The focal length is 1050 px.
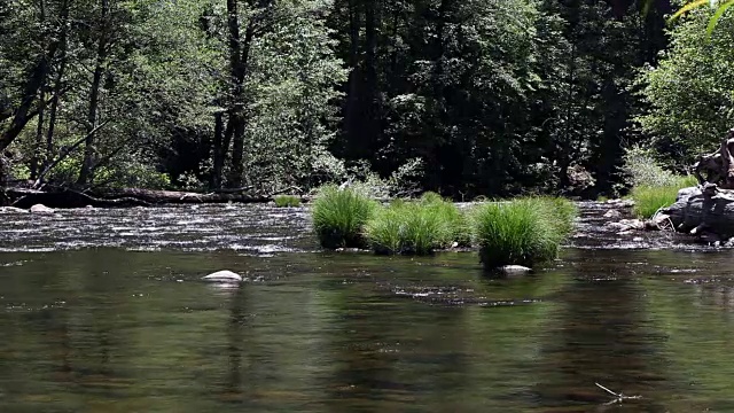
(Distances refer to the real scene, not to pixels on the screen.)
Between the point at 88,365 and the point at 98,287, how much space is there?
5.10 metres

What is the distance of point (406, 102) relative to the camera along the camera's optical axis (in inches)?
1870

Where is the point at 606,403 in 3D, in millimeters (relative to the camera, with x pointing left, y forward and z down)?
(-1281, 5645, 1053)

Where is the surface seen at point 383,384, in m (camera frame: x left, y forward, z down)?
(-0.10, 6.23, 1.05)

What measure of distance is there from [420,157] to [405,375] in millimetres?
41173

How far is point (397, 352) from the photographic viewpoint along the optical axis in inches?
291

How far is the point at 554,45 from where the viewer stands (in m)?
54.3

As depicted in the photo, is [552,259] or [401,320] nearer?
[401,320]

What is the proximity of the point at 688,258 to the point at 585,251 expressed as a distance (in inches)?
68.1

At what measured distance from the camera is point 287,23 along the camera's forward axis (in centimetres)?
4222

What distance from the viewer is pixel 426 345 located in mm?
7680

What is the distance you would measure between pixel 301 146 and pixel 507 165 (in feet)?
40.4

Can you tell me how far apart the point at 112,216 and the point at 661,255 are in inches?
627

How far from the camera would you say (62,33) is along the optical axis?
34938mm

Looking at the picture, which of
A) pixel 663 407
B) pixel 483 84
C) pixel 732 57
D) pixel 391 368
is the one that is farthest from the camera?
pixel 483 84

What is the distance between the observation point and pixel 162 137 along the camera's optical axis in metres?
37.6

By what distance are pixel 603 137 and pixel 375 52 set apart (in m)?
13.6

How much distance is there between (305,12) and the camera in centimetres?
4209

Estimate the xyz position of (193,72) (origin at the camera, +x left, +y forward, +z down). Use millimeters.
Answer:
(6167, 37406, -4742)

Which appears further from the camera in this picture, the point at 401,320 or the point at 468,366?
the point at 401,320

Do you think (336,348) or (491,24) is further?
(491,24)

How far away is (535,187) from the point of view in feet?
169

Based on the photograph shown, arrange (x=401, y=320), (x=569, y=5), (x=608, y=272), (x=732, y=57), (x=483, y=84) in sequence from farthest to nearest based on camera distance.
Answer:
(x=569, y=5)
(x=483, y=84)
(x=732, y=57)
(x=608, y=272)
(x=401, y=320)
